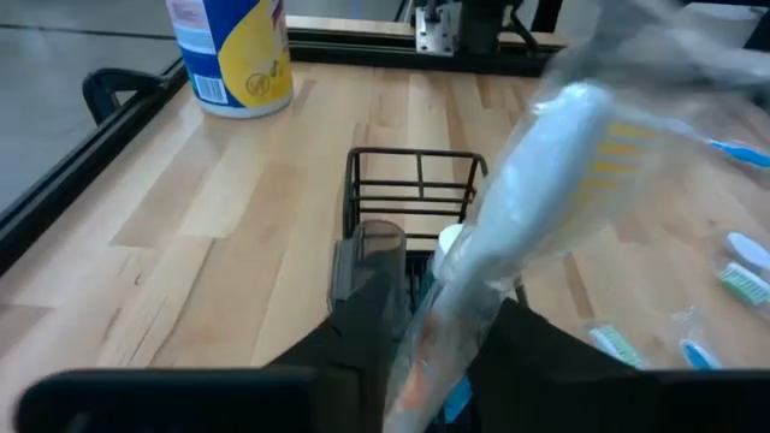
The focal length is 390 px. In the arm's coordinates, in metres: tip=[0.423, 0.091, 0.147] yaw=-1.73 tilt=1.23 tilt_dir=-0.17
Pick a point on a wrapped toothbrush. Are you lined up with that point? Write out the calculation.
Wrapped toothbrush: at (529, 205)
Going straight down, the gripper lands: below the image
Error right in the image ≈ 0.015 m
Error up in the image ≈ -0.017 m (measured in the arm's xy plane; from this camera angle, the point appears above the landing spot)
Image right, in the arm's axes = (cos(yaw), sin(yaw)) = (cos(-1.73), sin(-1.73)) = (-0.159, -0.987)
Image up, in the arm's axes = (-sin(yaw), cos(yaw)) = (0.987, -0.159)
Move = error right × image right + error up × image up = 0.015 × (-0.159, -0.987) + (-0.017) × (0.987, -0.159) = (-0.019, -0.012) m
Goal = tip + move = (0.423, 0.091) + (-0.019, -0.012) = (0.404, 0.079) m
Length of the move = √((-0.019)² + (-0.012)²) = 0.022 m
Lined up (within 0.02 m)? 0.022 ≥ 0.02, so no
